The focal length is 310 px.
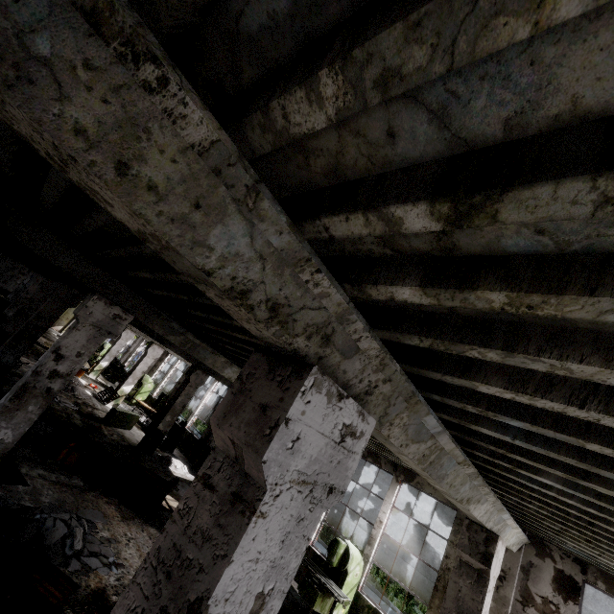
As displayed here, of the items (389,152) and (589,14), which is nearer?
(589,14)

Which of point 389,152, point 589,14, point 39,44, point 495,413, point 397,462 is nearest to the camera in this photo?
point 589,14

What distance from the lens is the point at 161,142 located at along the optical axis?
1.08 metres

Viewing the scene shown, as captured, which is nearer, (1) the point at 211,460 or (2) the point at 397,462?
(1) the point at 211,460

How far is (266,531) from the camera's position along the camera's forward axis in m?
1.54

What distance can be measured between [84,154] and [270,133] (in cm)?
66

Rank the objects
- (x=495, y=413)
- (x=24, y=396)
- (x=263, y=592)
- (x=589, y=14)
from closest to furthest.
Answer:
(x=589, y=14), (x=263, y=592), (x=495, y=413), (x=24, y=396)

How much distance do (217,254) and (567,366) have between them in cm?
176

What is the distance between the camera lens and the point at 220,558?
1.44m

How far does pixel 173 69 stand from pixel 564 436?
305 centimetres

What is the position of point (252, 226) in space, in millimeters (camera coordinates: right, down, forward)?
(-237, -350, 1343)

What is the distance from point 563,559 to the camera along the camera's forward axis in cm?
691

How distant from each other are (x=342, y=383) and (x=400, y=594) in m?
16.6

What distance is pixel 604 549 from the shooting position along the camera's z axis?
4.70 m

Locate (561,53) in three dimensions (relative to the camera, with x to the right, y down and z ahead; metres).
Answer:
(0.64, -0.64, 0.77)

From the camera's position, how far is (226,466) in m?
1.75

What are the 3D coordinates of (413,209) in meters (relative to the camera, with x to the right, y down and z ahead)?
(0.41, -0.38, 1.20)

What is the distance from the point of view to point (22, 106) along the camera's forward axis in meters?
0.89

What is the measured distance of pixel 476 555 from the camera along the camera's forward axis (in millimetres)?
5234

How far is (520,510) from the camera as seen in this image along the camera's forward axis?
218 inches

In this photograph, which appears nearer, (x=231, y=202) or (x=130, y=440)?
(x=231, y=202)

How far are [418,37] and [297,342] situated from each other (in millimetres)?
1331

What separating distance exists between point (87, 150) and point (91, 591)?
7.00 m
